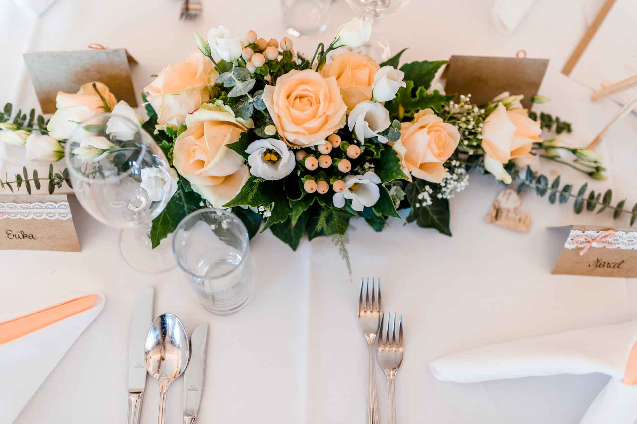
the kraft paper place card at (79, 74) to the green leaf at (174, 213) straight line	8in
depth at point (169, 220)	22in
the green leaf at (174, 213)/the white lisianthus flower at (270, 159) closer to camera	the white lisianthus flower
depth difference (the kraft paper place card at (79, 74) farther than the wine glass at (123, 183))	5in
the peach rose at (212, 154) depth value	18in
point (607, 244) distance from lens	22in
point (615, 59) depth (from camera)	27in
point (55, 322) camera depth	20in
